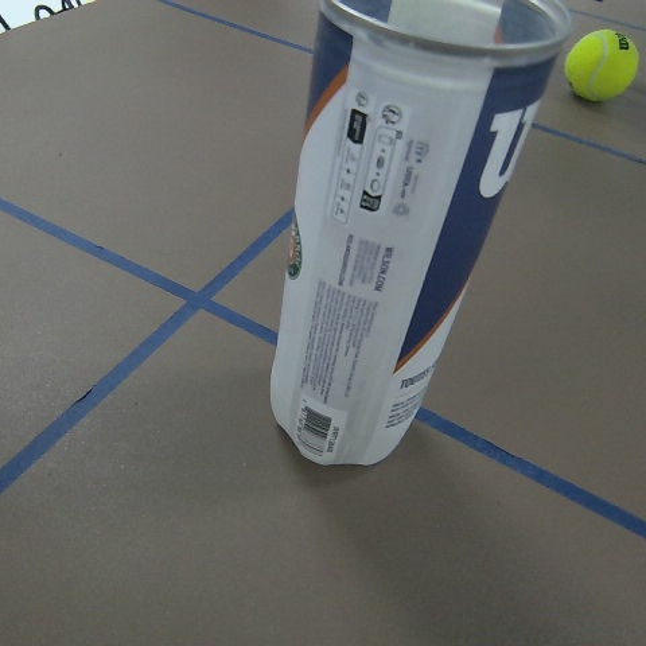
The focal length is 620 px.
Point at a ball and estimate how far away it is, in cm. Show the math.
Location: (600, 66)
Opposite edges: (588, 36), (617, 95)
Size in the image = sqrt((617 - 588)**2 + (95 - 36)**2) = 66 px
Real size ~ 6.6 cm
Distance from the camera = focal length * real size / size in the image = 620 * 6.6 / 66 = 62.0 cm
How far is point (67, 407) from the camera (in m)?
0.325
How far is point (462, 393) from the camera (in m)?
0.356
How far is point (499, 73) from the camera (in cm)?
16.8
